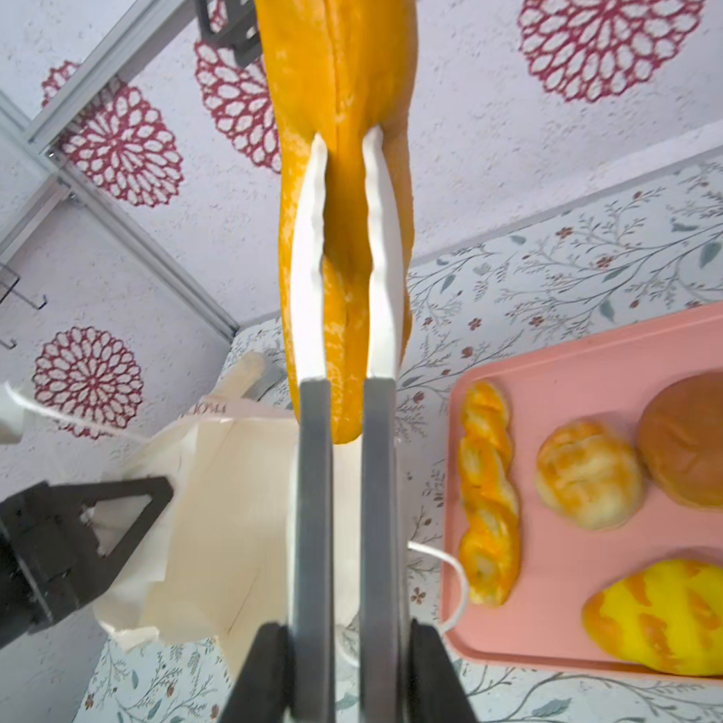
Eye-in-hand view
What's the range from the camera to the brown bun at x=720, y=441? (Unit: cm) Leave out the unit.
30.6

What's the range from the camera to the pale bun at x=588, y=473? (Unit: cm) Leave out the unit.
34.4

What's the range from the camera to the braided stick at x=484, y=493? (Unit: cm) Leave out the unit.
40.3

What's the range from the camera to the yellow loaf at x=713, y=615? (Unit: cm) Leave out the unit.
27.0

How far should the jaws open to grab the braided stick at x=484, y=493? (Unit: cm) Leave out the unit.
4.7

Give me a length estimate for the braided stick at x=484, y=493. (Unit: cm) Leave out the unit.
19.4

